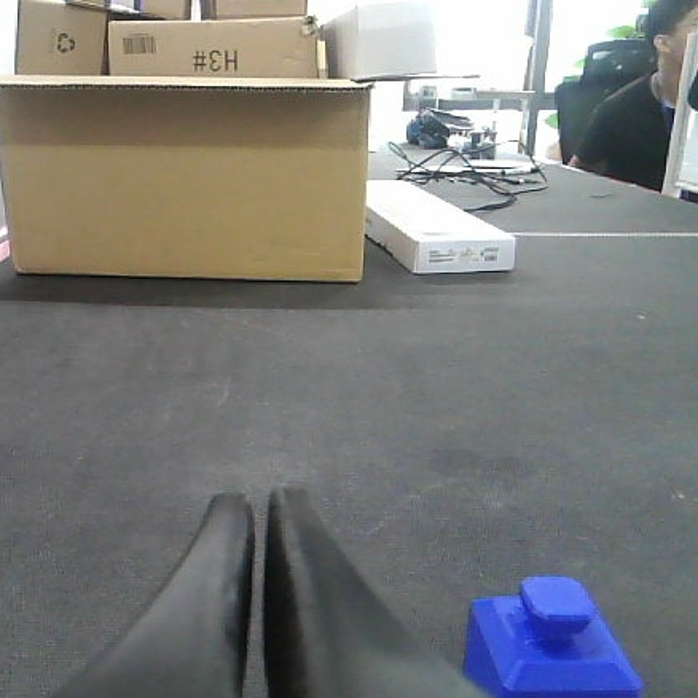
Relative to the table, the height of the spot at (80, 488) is 0 inches.
